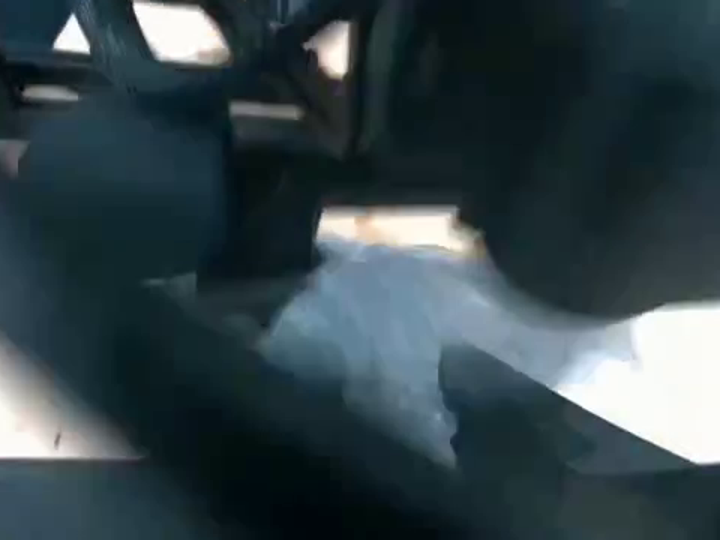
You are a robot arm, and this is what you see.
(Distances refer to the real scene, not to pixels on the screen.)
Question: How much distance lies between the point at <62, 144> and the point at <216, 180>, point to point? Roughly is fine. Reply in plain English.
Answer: That's roughly 25 millimetres.

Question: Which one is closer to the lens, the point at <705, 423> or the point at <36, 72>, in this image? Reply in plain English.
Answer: Looks like the point at <705, 423>.

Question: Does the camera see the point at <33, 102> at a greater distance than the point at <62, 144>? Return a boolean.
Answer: true

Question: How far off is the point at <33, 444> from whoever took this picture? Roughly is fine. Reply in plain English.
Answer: Maybe 197 millimetres.

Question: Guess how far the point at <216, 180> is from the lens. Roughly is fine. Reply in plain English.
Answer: About 87 millimetres.

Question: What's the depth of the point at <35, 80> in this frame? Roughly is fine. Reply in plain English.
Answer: I'd estimate 300 millimetres.

